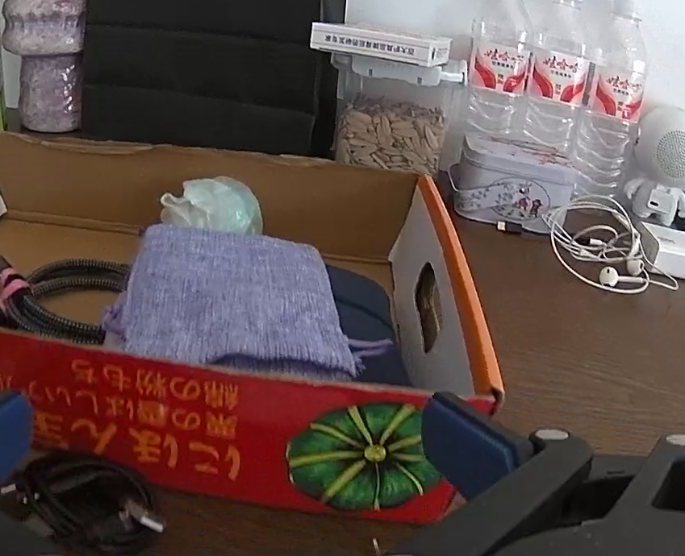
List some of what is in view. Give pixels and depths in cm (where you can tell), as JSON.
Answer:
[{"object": "black cable", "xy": [87, 504]}, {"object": "seed jar", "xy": [390, 133], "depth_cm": 52.5}]

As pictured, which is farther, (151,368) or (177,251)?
(177,251)

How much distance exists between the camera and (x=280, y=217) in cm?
40.4

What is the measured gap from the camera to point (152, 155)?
1.254 ft

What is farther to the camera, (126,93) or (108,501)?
(126,93)

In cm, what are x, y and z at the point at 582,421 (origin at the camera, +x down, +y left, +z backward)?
(7.7, -13.2, -30.0)

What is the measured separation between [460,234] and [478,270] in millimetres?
63

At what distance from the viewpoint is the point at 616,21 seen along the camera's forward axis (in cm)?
51.8

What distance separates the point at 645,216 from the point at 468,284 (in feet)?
1.38

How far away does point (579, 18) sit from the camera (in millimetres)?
528

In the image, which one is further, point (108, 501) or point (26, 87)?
point (26, 87)

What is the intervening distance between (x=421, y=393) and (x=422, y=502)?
0.06m

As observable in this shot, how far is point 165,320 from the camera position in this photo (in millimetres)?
230

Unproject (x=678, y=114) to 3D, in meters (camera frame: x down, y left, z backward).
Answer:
(-0.158, -0.350, -0.525)

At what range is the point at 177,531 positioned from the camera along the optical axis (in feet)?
0.68

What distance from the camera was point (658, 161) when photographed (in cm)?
54.0

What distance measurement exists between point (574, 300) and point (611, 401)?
0.378 ft

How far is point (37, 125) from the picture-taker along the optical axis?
1.972 feet
